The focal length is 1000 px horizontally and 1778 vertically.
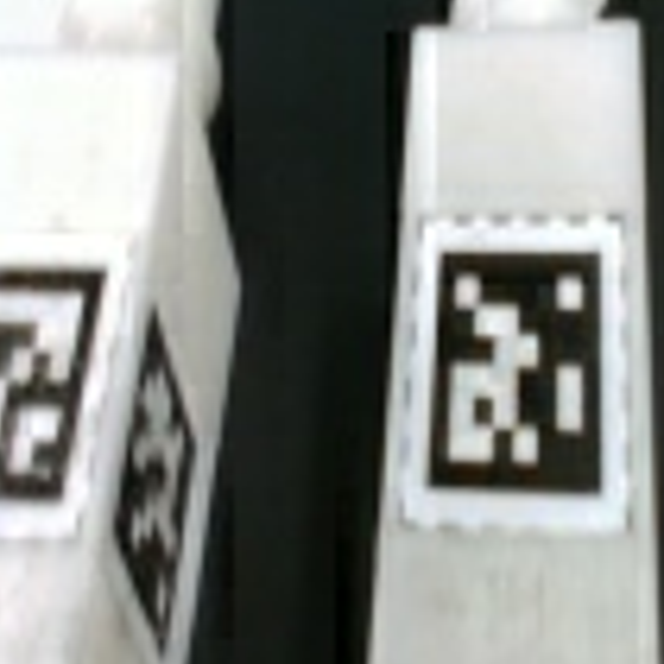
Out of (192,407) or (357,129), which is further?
(357,129)

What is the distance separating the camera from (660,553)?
135 millimetres

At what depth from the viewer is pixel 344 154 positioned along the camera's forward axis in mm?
171

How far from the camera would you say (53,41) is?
192mm

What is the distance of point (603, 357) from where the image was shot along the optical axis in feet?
0.367

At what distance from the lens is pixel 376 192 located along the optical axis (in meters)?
0.167

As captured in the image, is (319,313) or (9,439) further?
(319,313)

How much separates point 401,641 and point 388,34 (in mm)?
89

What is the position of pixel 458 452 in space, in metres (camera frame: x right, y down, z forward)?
(0.014, 0.008, 0.111)

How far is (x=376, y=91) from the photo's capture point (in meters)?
0.175

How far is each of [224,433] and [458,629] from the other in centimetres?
6.0

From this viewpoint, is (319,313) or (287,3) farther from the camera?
(287,3)

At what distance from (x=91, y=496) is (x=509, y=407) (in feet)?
0.158

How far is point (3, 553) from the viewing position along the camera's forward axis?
4.61 inches

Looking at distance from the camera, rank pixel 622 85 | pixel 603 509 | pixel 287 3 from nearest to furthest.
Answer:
1. pixel 603 509
2. pixel 622 85
3. pixel 287 3

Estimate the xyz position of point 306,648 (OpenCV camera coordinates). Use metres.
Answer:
(-0.004, 0.025, 0.139)

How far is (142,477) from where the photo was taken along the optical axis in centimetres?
12.8

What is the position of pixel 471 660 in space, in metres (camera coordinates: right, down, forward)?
(0.014, 0.019, 0.102)

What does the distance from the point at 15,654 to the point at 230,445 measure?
0.047 m

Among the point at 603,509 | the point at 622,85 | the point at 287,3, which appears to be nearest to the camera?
the point at 603,509

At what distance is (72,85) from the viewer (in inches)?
5.57
